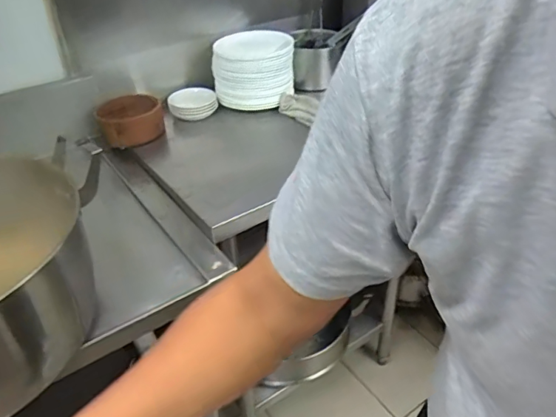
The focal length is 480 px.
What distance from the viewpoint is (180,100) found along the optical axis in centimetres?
120.3

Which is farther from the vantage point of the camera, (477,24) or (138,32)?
(138,32)

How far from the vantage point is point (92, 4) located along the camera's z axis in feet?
3.10

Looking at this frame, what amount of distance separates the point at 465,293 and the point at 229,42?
3.524 ft

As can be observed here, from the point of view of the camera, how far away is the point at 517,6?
21.3 cm

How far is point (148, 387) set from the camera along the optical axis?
15.87 inches

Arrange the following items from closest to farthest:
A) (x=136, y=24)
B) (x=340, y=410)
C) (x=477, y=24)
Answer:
(x=477, y=24), (x=136, y=24), (x=340, y=410)

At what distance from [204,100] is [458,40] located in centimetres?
108.1

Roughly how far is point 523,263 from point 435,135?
0.08 meters

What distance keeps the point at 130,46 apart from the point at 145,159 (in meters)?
0.28

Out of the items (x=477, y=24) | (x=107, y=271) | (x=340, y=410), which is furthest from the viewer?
(x=340, y=410)

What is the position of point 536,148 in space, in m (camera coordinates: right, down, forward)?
(0.119, -0.028, 0.220)

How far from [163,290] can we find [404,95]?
2.080ft

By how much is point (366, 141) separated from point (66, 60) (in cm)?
93.7

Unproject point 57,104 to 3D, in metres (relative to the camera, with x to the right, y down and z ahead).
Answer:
(-0.511, -0.240, 1.114)

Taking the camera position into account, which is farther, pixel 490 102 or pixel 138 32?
pixel 138 32

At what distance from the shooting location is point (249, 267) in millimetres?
434

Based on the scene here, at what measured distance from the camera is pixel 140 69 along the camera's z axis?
47.43 inches

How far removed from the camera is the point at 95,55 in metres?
1.06

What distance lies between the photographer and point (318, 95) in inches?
53.79

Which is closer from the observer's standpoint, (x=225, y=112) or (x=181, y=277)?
(x=181, y=277)

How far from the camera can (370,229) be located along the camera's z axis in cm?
31.8

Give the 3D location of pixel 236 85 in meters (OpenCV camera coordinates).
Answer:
(-0.099, -0.299, 1.165)
